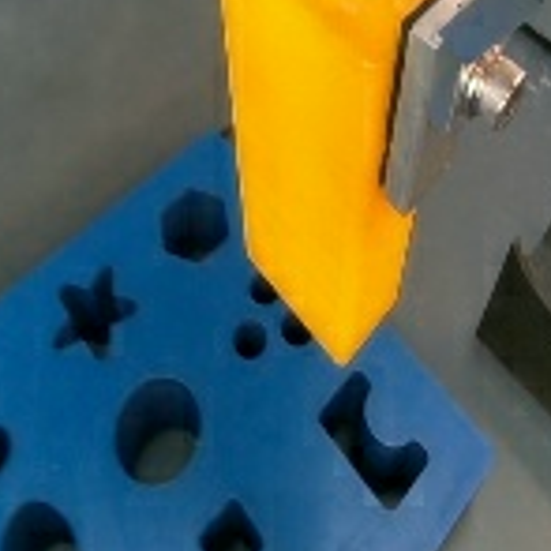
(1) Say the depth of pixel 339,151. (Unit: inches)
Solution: I'd estimate 5.1in.
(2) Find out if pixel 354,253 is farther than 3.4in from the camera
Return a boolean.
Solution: true
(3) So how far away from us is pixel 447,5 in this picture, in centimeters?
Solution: The depth is 10.4cm.
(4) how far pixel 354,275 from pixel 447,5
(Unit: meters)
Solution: Close to 0.063m.
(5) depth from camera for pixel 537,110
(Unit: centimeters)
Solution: I'd estimate 46.8cm.
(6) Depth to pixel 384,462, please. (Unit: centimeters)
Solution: About 31.0cm.
